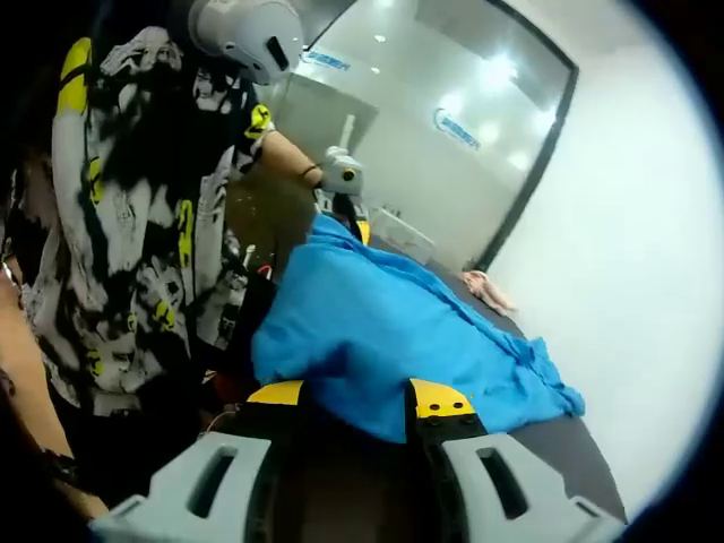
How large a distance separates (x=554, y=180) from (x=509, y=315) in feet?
2.093

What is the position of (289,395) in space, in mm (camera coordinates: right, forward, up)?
(-31, 89, -53)

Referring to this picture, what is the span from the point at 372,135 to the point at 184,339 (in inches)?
37.00

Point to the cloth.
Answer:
(385, 328)

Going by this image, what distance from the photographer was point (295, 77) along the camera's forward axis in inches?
29.39

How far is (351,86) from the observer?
767 millimetres

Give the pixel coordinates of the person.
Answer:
(125,204)

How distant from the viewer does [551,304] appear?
588mm

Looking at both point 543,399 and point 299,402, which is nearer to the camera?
point 299,402

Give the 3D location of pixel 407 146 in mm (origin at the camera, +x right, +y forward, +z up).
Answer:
(191, 870, 513)

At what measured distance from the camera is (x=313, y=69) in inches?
28.65

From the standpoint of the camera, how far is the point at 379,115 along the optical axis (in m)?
0.823

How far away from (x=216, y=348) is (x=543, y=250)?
1.021 meters

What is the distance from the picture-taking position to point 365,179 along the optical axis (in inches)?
37.04

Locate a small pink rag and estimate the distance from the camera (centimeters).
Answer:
(492, 292), 65.1 centimeters

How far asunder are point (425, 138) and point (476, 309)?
2.342 feet

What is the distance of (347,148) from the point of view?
0.890m

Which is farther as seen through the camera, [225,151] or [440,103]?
[440,103]

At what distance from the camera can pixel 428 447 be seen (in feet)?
0.190

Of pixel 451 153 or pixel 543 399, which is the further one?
pixel 451 153
